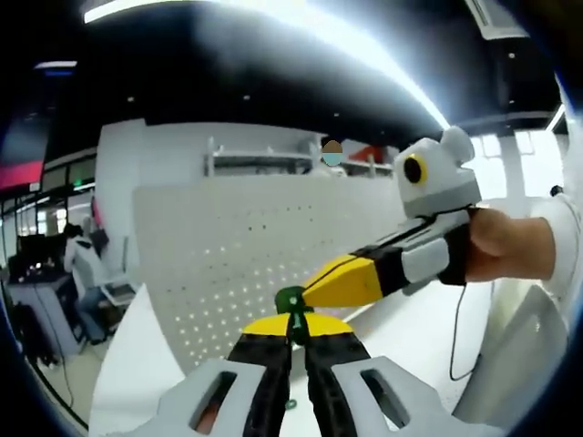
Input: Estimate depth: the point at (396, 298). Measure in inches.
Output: 20.5 inches
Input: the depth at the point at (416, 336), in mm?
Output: 318 millimeters
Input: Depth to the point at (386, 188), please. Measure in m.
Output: 0.550 meters
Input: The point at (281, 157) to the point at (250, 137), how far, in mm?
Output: 772 millimeters
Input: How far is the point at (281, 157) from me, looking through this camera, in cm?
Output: 255.1 centimeters
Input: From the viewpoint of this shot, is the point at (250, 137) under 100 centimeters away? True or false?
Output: false
